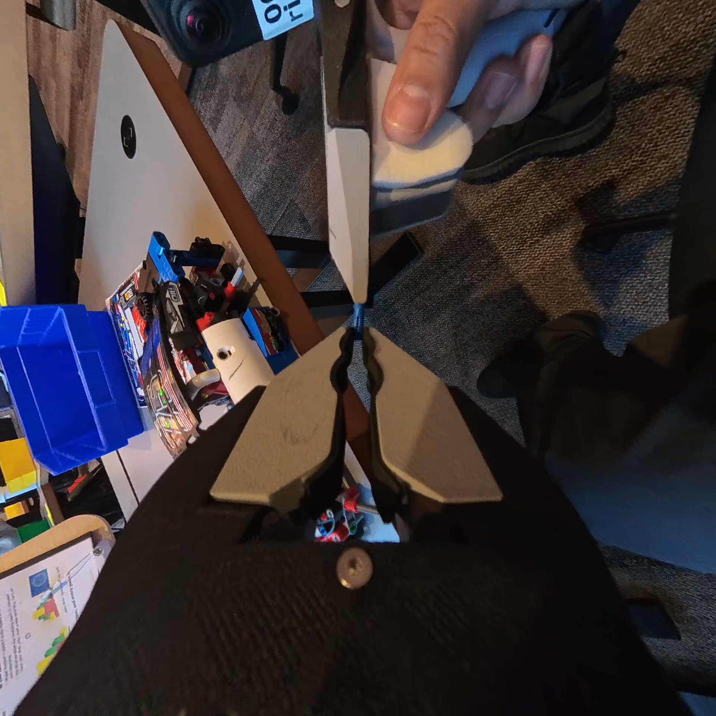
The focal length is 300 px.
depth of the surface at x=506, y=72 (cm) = 12.9
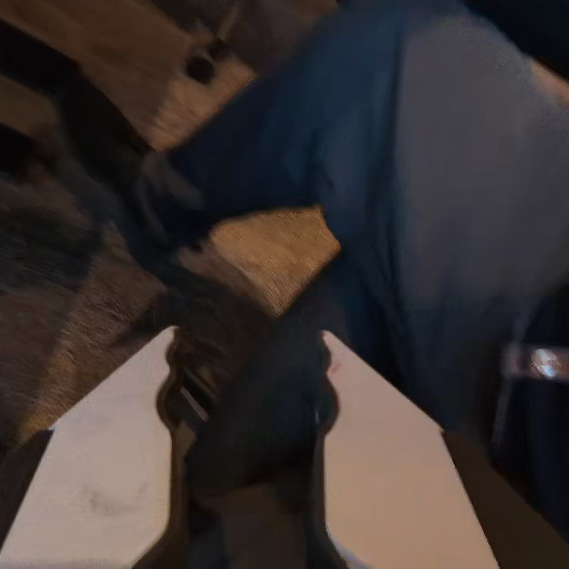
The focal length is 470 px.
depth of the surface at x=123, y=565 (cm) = 5.9
